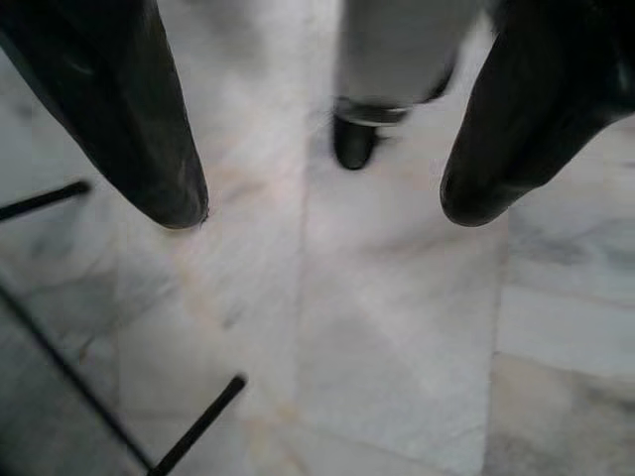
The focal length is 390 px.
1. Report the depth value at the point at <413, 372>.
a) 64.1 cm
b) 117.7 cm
a
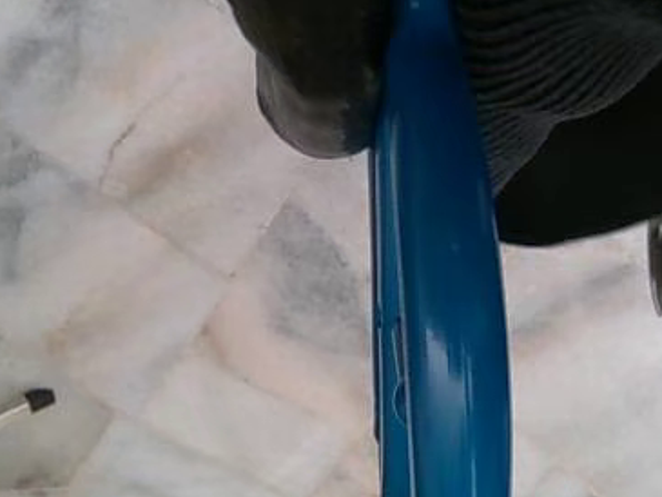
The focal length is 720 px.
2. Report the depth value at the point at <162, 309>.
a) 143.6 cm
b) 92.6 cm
b
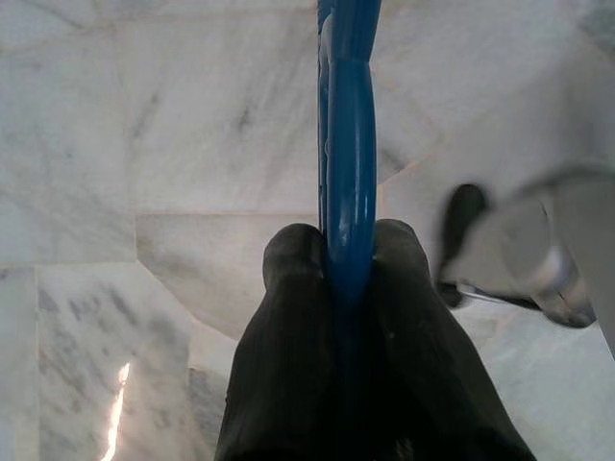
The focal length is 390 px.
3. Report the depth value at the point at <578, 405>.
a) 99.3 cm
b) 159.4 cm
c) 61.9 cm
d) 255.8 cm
c
